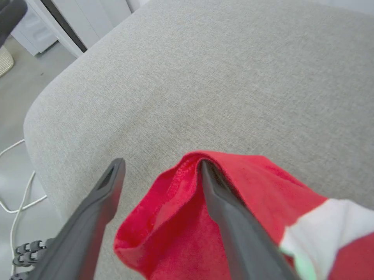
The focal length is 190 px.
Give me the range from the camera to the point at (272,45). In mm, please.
around 255 mm

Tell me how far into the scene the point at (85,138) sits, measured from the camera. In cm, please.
around 26.1 cm

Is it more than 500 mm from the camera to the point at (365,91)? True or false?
false

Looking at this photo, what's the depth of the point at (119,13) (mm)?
around 895 mm

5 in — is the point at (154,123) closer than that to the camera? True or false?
false

